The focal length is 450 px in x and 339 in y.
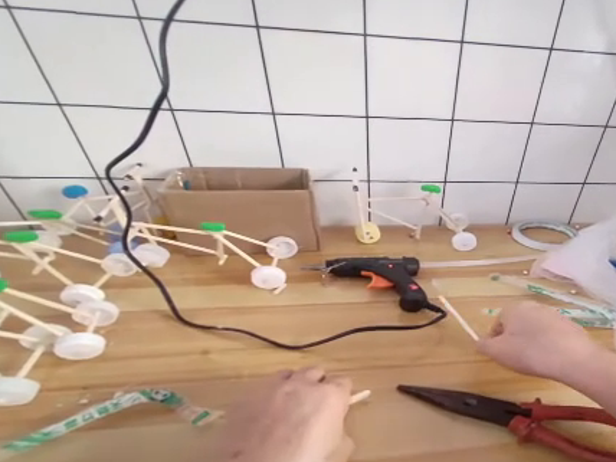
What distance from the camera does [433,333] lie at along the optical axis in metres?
0.42

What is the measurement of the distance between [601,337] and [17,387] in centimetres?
47.6

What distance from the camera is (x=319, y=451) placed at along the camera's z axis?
24.0 centimetres

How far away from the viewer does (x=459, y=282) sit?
47.8 centimetres

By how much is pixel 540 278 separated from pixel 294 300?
0.28 m

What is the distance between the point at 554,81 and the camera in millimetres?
503

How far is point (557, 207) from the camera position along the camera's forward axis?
1.980 ft

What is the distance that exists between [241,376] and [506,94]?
484 mm

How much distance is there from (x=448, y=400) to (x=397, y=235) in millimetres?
349

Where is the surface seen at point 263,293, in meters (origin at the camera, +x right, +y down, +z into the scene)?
(-0.045, 0.088, 0.498)

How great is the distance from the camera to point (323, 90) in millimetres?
539

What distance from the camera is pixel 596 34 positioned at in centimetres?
47.0

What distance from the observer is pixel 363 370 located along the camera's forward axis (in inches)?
14.36

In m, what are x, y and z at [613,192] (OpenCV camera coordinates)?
(0.441, -0.084, 0.590)

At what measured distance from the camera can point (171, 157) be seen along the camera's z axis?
60.6 cm

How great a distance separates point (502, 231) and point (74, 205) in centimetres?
51.0

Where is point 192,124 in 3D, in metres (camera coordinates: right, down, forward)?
(-0.115, -0.147, 0.584)

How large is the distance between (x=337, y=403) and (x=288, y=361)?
0.428 feet
